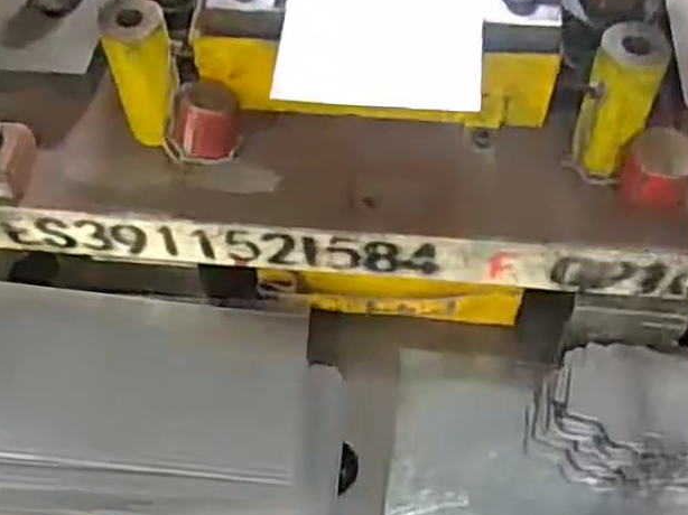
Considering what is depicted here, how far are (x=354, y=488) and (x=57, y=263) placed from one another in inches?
11.66

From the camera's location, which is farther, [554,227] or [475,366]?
[475,366]

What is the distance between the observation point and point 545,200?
1.902 ft

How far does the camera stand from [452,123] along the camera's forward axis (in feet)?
1.952

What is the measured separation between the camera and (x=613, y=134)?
53.8 cm

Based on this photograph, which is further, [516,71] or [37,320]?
[37,320]

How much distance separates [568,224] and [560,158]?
0.047 m

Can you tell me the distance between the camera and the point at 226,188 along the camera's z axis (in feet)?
1.893

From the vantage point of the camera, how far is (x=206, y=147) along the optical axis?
0.573m

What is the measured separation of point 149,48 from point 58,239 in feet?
0.482

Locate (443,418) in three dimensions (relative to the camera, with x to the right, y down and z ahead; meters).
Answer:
(0.070, 0.114, 0.624)

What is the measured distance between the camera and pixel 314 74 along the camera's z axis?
519 millimetres

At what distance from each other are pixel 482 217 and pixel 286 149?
5.40 inches

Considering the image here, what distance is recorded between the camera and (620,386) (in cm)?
58.9

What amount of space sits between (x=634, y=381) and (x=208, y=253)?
29.8cm

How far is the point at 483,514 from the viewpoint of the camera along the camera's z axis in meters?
0.585

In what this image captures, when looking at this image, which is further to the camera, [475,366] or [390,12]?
[475,366]

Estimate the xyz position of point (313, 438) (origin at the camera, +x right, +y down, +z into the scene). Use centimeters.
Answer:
(-2.1, 12.5, 60.9)

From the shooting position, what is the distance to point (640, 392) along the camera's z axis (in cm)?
58.3

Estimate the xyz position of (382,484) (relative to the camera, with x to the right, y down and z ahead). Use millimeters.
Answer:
(26, 154, 595)

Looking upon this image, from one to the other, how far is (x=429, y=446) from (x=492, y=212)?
0.169 m
